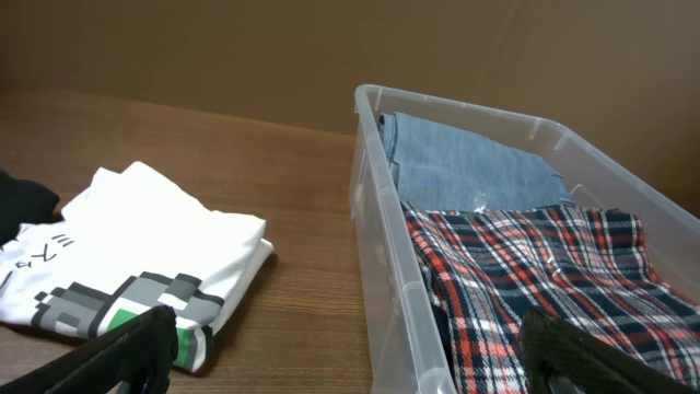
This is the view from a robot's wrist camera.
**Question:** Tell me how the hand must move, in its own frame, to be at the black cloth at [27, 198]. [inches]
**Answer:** Left by 10.8 in, down by 2.3 in, forward by 7.7 in.

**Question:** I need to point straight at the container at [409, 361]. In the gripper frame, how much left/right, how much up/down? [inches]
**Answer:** Right by 0.9 in, down by 1.8 in.

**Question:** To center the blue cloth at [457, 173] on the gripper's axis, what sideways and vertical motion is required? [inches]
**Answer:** Right by 4.5 in, down by 2.7 in.

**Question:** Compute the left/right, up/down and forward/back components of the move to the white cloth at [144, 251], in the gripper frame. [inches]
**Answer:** Left by 6.3 in, down by 3.4 in, forward by 6.2 in.

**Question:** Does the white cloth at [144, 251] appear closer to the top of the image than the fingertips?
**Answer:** Yes.

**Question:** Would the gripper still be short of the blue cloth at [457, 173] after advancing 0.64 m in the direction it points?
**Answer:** No.

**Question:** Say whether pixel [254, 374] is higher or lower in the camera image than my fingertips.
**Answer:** Lower.

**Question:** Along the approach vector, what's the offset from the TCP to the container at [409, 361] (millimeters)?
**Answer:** 26 mm.

